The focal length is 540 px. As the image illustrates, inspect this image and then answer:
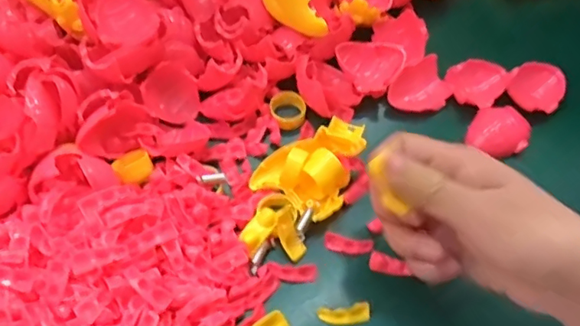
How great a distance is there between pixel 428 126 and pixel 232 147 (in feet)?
0.456

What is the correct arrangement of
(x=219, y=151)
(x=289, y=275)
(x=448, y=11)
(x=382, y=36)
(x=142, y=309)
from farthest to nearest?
(x=448, y=11), (x=382, y=36), (x=219, y=151), (x=289, y=275), (x=142, y=309)

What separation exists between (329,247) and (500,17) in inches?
10.27

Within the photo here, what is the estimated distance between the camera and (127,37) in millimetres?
348

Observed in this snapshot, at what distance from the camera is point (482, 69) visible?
0.394 metres

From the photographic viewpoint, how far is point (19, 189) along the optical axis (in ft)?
1.063

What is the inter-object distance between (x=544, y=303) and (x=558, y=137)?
15.2 cm

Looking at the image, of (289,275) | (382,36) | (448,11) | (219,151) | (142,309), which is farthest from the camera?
(448,11)

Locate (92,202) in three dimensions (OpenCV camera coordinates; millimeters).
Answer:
(-115, 23, 314)

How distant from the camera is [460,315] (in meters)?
0.309

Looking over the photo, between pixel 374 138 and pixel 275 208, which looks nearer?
pixel 275 208

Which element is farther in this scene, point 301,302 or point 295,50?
point 295,50

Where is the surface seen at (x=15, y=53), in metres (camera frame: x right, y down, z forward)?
(-0.179, -0.071, 0.354)

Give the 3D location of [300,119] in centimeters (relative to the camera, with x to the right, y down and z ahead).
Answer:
(0.7, -3.0, 37.7)

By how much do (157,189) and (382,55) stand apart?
0.190m

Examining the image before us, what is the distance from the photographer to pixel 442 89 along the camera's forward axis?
385 millimetres

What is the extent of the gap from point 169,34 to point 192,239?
14.4 cm

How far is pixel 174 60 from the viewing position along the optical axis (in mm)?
367

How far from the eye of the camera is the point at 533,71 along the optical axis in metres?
0.393

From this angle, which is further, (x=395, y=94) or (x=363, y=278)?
(x=395, y=94)

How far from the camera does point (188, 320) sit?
0.973 feet

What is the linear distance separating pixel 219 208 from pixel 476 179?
155 mm

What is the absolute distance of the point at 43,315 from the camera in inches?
11.08
